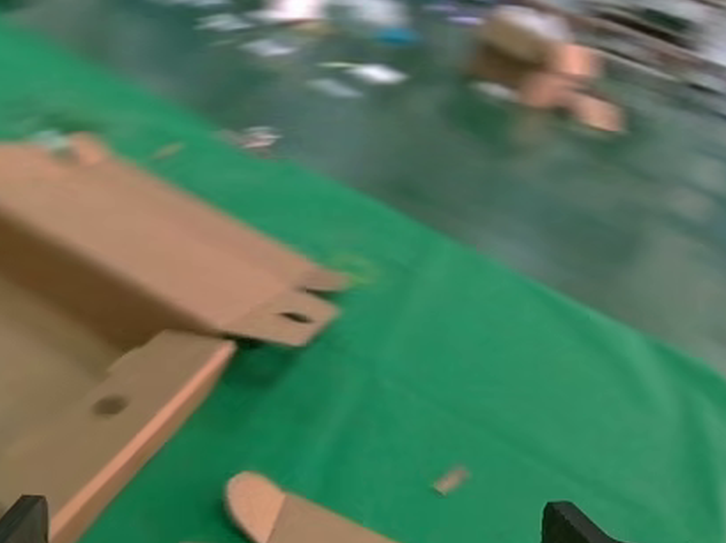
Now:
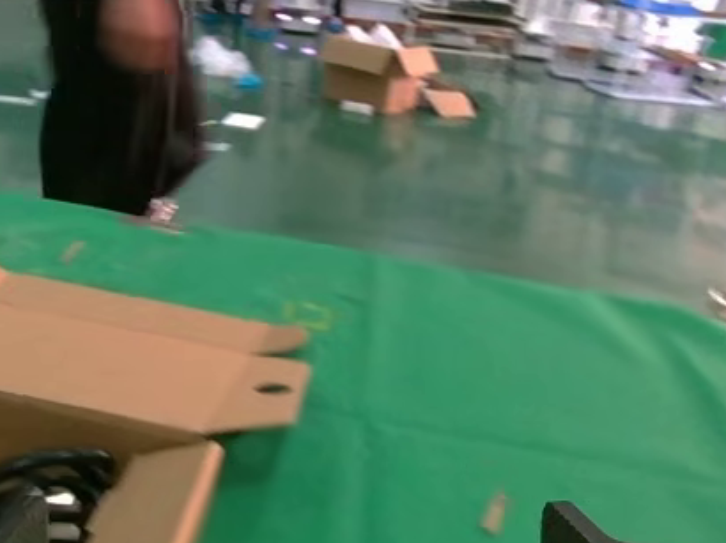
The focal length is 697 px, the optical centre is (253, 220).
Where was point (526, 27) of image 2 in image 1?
[711, 54]
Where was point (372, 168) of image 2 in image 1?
[490, 156]
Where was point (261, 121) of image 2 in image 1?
[395, 77]
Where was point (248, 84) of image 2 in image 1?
[396, 38]
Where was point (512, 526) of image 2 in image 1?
[460, 494]
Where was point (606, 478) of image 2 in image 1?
[567, 489]
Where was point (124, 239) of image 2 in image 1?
[218, 153]
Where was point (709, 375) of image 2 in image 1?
[715, 441]
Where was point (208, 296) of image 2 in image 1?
[273, 224]
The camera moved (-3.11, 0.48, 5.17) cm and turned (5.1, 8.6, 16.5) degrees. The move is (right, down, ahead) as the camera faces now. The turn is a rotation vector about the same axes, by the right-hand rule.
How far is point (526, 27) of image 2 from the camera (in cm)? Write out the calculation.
Same point in image 1: (711, 54)
Lens distortion: small
Without the rotation = (711, 54) rotated by (-5.1, -8.6, -16.5) degrees = (517, 31)
Shift in x = 517 - 526 = -9 px, too small to triangulate
Depth by eye: about 527.3 cm
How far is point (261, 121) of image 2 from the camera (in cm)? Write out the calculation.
Same point in image 1: (395, 77)
Lens distortion: small
Without the rotation = (395, 77) rotated by (-5.1, -8.6, -16.5) degrees = (252, 123)
Shift in x = 252 - 261 = -9 px, too small to triangulate
Depth by eye: about 373.6 cm
